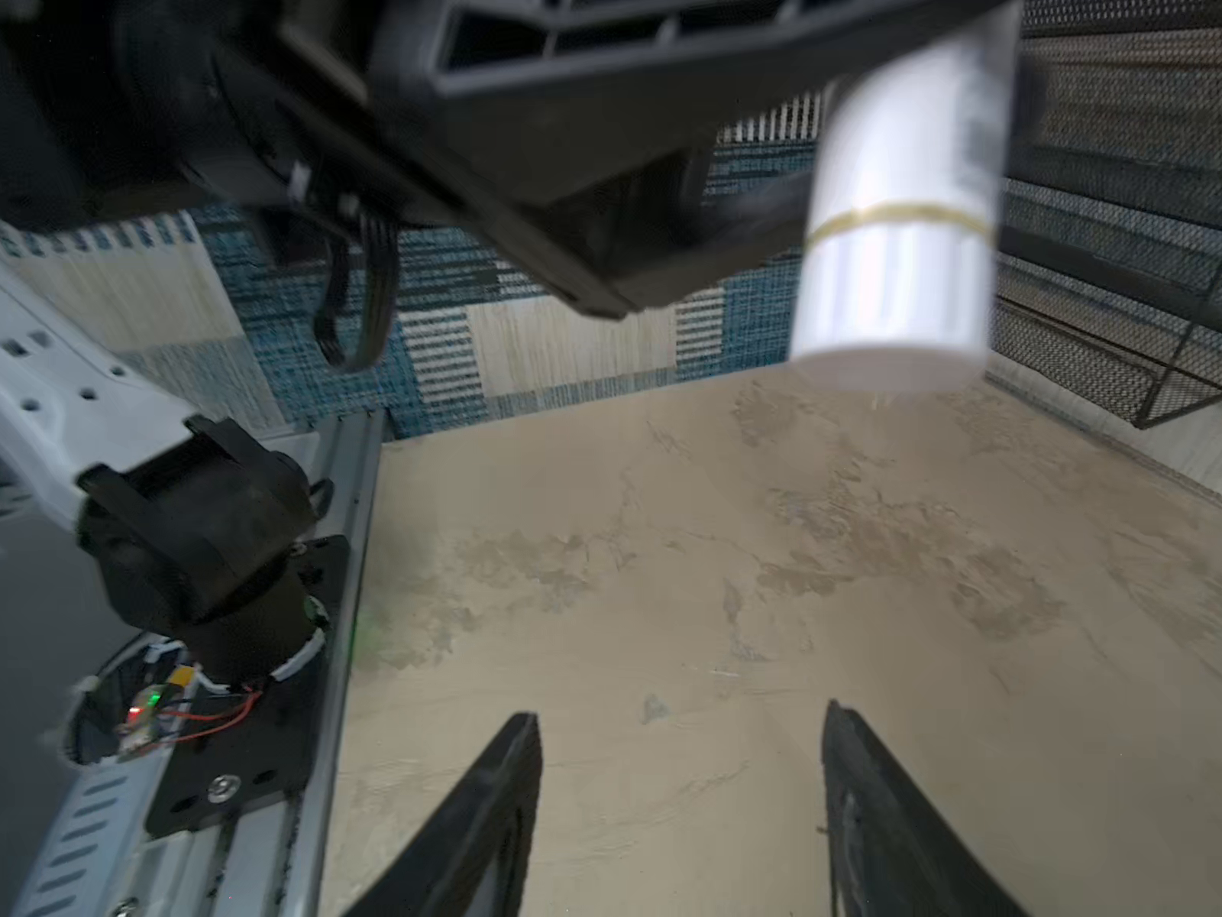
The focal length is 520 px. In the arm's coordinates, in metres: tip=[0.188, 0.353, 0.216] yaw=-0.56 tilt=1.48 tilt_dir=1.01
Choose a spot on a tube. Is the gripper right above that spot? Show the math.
Tube: pixel (895, 238)
Going straight down, the gripper lands: below the picture
Offset right in the picture: about 0.024 m
Offset up in the picture: about 0.012 m
Picture right, in the arm's axes = (cos(yaw), sin(yaw)) = (cos(-0.56), sin(-0.56)) = (0.847, -0.531)
Picture up, in the arm's axes = (-sin(yaw), cos(yaw)) = (0.531, 0.847)
Move = offset right * picture right + offset up * picture up = 0.024 * (0.847, -0.531) + 0.012 * (0.531, 0.847) = (0.027, -0.003) m
Target = tip + move = (0.188, 0.353) + (0.027, -0.003) = (0.215, 0.350) m
Distance to move = sqrt(0.027^2 + (-0.003)^2) = 0.027 m
Lined up (within 0.02 m)? 0.027 >= 0.02, so no
